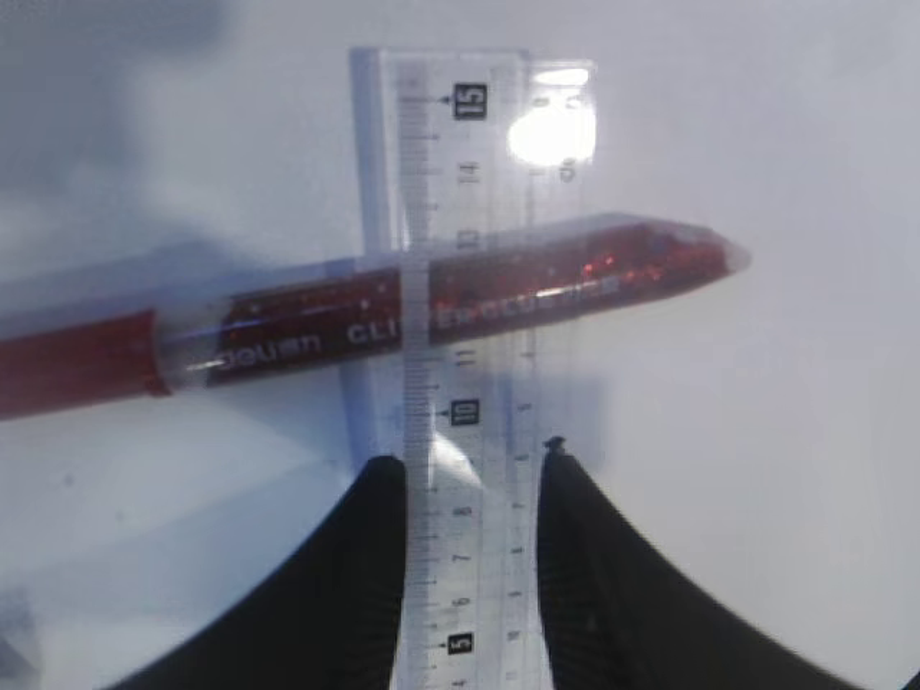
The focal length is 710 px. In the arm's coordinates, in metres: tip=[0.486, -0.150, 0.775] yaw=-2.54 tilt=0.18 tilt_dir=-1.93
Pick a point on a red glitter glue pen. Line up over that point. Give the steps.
Red glitter glue pen: pixel (433, 308)
Spot straight below the gripper: (467, 487)
Offset right in the image ≈ -0.007 m
Offset up in the image ≈ 0.035 m
Image right, in the arm's axes = (cos(yaw), sin(yaw)) = (cos(-2.54), sin(-2.54)) = (-0.824, -0.566)
Image up, in the arm's axes = (-sin(yaw), cos(yaw)) = (0.566, -0.824)
Move = offset right · image right + offset up · image up = -0.007 · (-0.824, -0.566) + 0.035 · (0.566, -0.824) = (0.026, -0.025) m
Target = tip + move = (0.486, -0.150) + (0.026, -0.025) = (0.512, -0.175) m
Distance to move = √(0.026² + (-0.025)²) = 0.036 m
Lined up to begin with (within 0.02 m)? 0.036 ≥ 0.02, so no
